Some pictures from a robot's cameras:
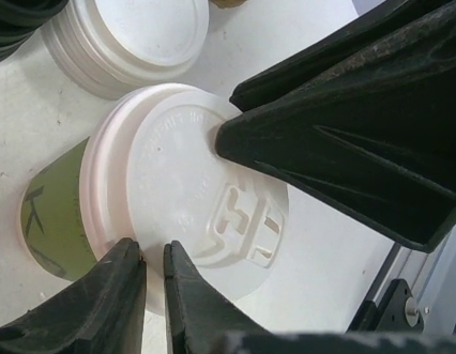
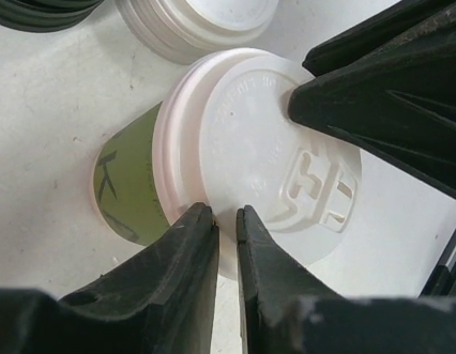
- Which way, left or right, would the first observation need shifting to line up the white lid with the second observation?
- right
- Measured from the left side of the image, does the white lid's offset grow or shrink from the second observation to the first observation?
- shrink
